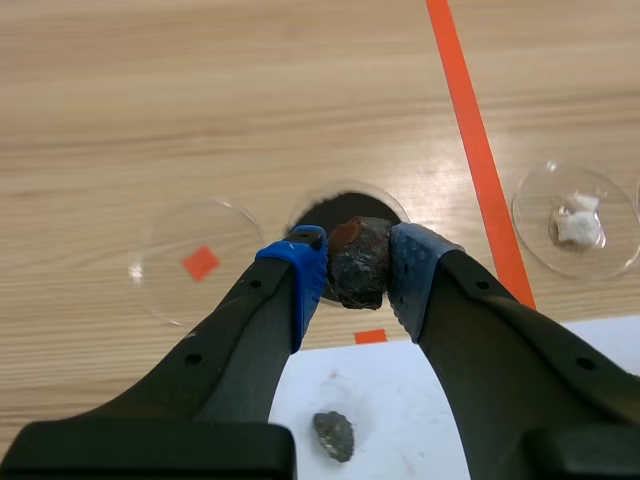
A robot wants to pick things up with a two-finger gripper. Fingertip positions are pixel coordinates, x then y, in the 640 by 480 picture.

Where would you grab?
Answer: [[542, 255], [604, 189]]

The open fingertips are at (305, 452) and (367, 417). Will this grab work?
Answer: Yes

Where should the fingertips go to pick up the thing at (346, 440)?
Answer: [[299, 446], [370, 424]]

